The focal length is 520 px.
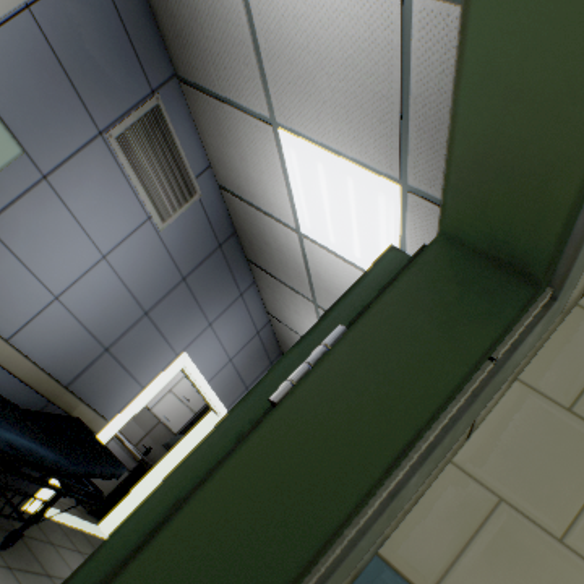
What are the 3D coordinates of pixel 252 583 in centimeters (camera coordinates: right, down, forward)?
(-5, 40, 66)

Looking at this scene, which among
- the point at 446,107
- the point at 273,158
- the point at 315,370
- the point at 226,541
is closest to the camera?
the point at 226,541

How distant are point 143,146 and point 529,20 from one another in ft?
12.3

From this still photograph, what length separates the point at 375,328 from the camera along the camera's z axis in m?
0.86

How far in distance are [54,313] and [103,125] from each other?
1.46 metres

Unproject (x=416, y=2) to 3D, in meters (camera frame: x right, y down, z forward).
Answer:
(0.48, -1.09, 2.20)

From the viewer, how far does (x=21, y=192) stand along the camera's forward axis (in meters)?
3.49

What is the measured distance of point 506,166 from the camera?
0.76m

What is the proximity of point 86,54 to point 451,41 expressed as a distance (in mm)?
2316

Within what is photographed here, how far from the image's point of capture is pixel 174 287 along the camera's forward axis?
497 cm

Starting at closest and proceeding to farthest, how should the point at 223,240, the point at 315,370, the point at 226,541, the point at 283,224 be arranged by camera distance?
the point at 226,541, the point at 315,370, the point at 283,224, the point at 223,240

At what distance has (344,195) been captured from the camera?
11.3ft

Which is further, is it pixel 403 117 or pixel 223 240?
pixel 223 240

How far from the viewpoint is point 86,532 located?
18.7ft

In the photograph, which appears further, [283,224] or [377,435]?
[283,224]

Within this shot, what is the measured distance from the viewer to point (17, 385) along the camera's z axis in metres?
4.12

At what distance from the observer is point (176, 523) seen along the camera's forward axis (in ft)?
2.37

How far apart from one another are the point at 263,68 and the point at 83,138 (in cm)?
134

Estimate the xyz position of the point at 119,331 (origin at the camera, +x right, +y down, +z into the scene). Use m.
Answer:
(-1.57, 0.38, 4.70)

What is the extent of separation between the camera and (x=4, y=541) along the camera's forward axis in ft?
12.0

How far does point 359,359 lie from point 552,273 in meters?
0.34

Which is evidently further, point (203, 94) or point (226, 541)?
point (203, 94)

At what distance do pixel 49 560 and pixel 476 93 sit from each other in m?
4.92
